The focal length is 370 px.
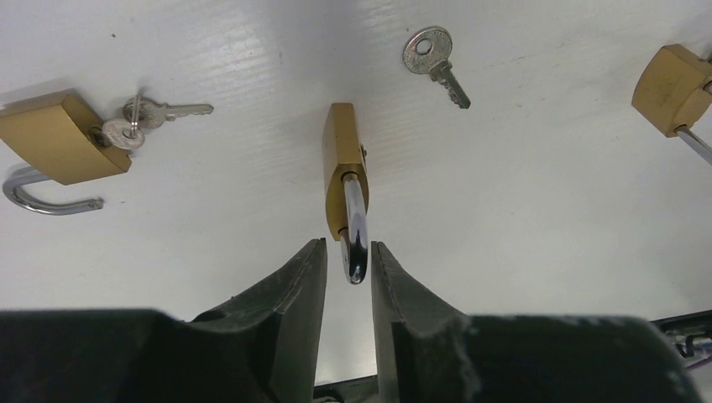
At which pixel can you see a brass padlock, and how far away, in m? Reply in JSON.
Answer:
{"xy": [340, 160], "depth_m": 0.133}

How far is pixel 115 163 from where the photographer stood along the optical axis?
0.504 ft

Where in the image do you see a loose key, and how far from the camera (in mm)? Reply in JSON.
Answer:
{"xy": [430, 57], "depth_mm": 145}

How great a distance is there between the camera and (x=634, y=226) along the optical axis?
260 mm

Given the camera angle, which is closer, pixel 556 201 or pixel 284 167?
pixel 284 167

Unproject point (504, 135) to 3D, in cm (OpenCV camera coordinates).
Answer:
(7.2, -3.5, 18.2)

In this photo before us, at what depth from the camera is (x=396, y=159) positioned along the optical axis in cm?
18.6

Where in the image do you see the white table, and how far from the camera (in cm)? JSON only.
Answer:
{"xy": [520, 218], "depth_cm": 23.7}

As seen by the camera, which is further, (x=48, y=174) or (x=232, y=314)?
(x=48, y=174)

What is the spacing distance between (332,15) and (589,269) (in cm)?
29.3

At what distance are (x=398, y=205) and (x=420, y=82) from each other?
0.08 meters

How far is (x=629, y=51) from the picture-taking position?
15.3 cm

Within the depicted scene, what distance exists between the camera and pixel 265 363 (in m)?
0.06

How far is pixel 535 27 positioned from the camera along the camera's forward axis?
141 mm

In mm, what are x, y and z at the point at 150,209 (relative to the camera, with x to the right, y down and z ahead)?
(-112, 2, 193)

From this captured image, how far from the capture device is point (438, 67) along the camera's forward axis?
0.15m

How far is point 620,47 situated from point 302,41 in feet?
0.43

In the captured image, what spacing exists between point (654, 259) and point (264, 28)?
0.35m

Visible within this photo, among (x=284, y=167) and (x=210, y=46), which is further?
(x=284, y=167)

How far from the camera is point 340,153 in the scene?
0.446 ft
